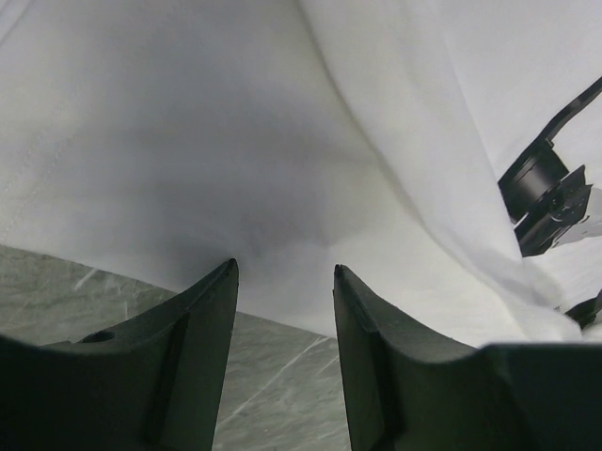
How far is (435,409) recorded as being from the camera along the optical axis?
4.8 cm

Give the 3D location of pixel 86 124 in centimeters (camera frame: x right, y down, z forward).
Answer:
(-6.2, -3.0, 10.7)

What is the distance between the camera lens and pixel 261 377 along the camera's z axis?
0.733 feet

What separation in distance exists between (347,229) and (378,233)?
0.062 feet

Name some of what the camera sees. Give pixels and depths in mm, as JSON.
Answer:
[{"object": "white cloth", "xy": [235, 142], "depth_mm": 126}]

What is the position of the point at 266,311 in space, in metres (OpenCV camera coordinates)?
(-0.017, 0.042, 0.187)

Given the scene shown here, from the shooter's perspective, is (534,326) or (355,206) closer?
(355,206)

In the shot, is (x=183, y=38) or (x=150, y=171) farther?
(x=150, y=171)

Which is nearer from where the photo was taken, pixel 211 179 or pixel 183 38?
pixel 183 38

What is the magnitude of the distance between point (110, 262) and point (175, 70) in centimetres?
7.6

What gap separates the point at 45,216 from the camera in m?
0.12

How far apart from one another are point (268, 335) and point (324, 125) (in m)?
0.12

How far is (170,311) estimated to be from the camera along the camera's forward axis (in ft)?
0.30

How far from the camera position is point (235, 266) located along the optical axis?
146 millimetres

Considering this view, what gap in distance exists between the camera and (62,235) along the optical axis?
0.410 ft

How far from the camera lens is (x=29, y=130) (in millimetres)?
103

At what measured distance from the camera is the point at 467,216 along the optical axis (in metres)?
0.19
